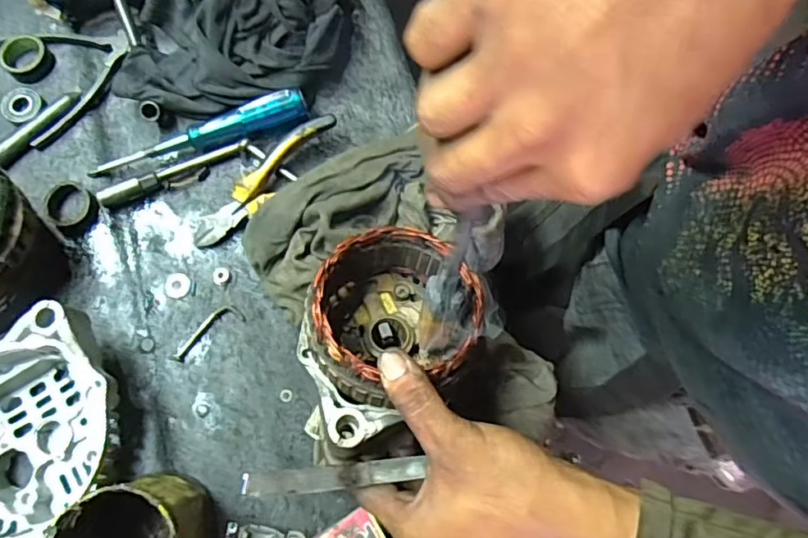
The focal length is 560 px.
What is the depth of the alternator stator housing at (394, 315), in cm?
38.2
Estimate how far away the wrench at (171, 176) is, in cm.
48.8
